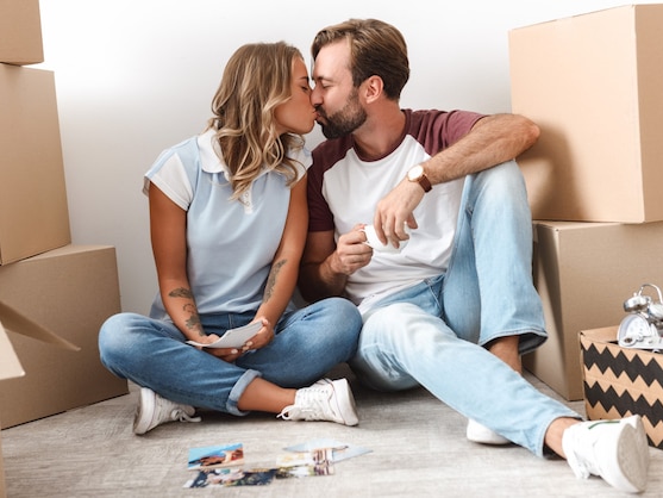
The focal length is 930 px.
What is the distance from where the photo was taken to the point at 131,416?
1896mm

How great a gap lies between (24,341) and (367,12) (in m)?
1.10

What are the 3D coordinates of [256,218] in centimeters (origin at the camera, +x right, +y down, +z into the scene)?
(-16, -6, 192)

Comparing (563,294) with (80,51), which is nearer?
(563,294)

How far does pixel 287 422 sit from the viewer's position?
176cm

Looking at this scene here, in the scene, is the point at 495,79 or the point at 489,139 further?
the point at 495,79

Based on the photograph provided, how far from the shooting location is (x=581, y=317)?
5.90 ft

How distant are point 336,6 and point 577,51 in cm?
65

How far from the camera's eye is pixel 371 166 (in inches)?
78.7

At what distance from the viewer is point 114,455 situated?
1623 millimetres

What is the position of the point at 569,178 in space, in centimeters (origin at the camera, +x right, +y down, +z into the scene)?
(49, -15, 189)

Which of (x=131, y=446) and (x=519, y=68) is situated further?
(x=519, y=68)

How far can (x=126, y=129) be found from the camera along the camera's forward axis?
2.27 meters

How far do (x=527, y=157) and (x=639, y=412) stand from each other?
0.71 metres

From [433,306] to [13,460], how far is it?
85cm

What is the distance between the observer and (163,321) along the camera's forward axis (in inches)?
75.5

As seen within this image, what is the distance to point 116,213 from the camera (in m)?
2.29

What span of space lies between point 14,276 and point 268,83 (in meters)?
0.64

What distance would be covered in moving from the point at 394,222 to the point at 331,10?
2.43ft

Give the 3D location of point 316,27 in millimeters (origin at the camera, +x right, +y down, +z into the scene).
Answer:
(-37, -532, 2231)

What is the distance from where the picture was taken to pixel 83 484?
58.3 inches
